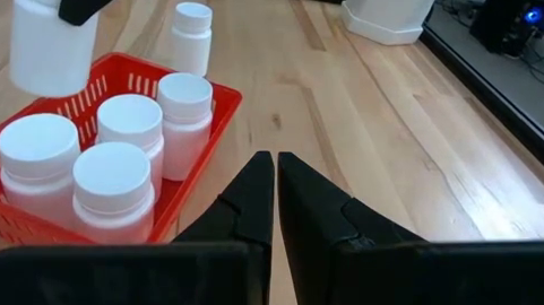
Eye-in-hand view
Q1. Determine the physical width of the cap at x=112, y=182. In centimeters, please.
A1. approx. 3.4 centimeters

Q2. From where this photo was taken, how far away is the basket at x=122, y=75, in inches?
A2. approx. 11.5 inches

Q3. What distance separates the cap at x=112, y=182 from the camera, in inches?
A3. approx. 6.7 inches

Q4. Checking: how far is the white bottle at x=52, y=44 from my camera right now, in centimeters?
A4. approx. 18.6 centimeters

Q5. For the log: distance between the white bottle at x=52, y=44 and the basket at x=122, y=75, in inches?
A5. approx. 4.2 inches

